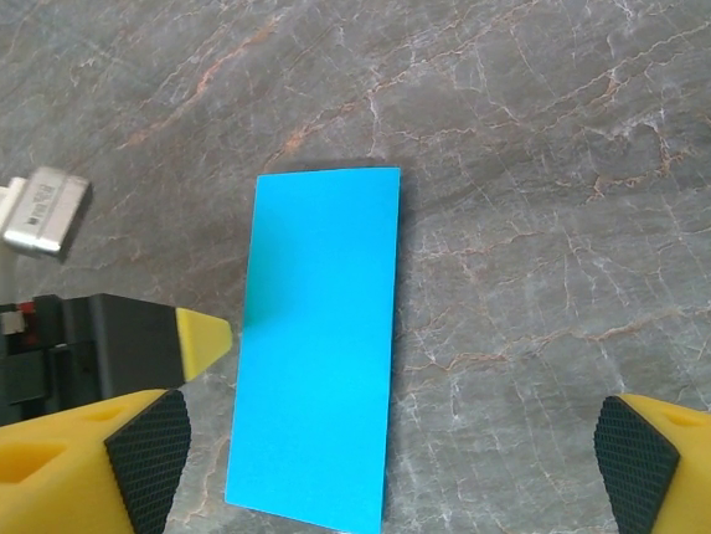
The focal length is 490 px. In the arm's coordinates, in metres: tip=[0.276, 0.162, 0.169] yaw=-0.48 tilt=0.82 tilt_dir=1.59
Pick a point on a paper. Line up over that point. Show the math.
Paper: pixel (307, 456)
Where the gripper would land: (543, 377)
Error right in the image: about -0.125 m
Error up in the image: about -0.042 m
Image right, in the arm's axes = (cos(yaw), sin(yaw)) = (cos(-0.48), sin(-0.48)) = (0.887, -0.462)
Image up, in the arm's axes = (-sin(yaw), cos(yaw)) = (0.462, 0.887)
Move = error right * image right + error up * image up = -0.125 * (0.887, -0.462) + (-0.042) * (0.462, 0.887) = (-0.130, 0.020) m
New position = tip + move = (0.276, 0.162) + (-0.130, 0.020) = (0.146, 0.182) m
Distance to move = sqrt((-0.130)^2 + 0.020^2) = 0.132 m
Lined up to begin with (within 0.02 m)? 0.132 >= 0.02, so no
